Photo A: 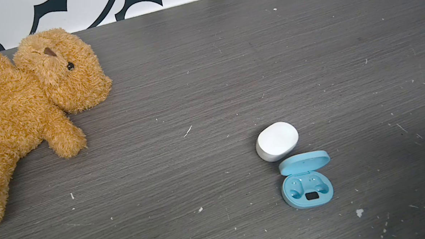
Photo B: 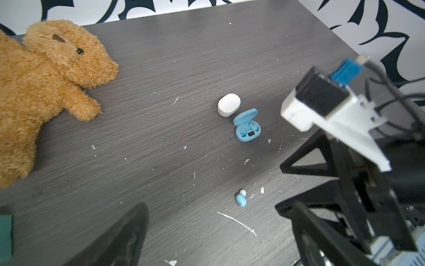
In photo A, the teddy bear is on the left.
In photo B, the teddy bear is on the left.
